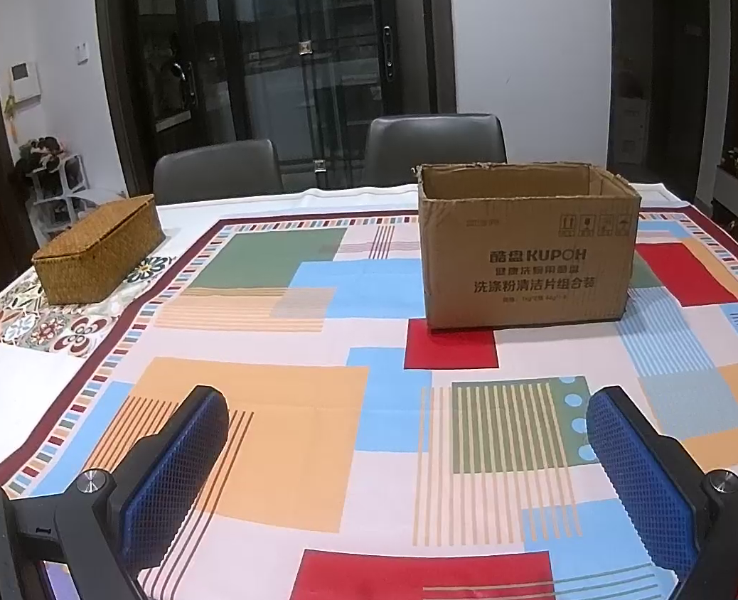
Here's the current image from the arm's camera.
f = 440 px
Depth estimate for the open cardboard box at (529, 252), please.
419 millimeters.
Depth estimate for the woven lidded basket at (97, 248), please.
624 millimeters.
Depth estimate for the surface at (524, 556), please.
256 millimeters.
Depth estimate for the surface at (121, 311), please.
608 millimeters.
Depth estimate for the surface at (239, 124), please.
1744 millimeters.
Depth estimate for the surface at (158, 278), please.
691 millimeters.
